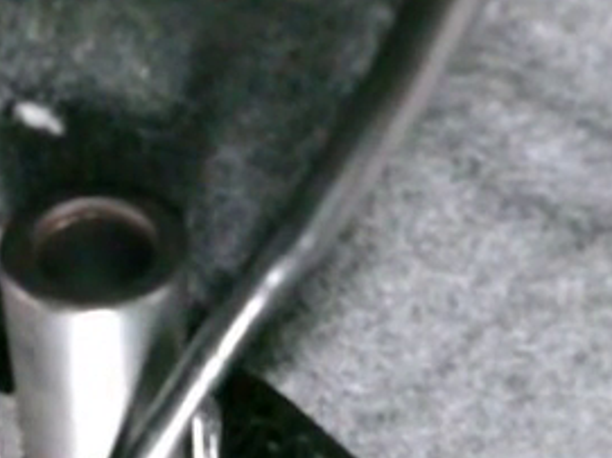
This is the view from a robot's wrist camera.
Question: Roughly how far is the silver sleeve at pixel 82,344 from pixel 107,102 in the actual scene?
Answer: 0.030 meters

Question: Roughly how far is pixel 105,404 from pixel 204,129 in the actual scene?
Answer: 0.033 meters

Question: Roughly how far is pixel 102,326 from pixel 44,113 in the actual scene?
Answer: 0.030 meters

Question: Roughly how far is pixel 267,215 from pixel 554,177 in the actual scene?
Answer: 0.033 meters

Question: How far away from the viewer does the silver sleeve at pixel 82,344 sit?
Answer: 0.102 meters

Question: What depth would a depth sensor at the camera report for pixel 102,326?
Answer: 0.102 meters

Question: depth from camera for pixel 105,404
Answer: 0.109 meters

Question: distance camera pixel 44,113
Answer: 0.117 meters

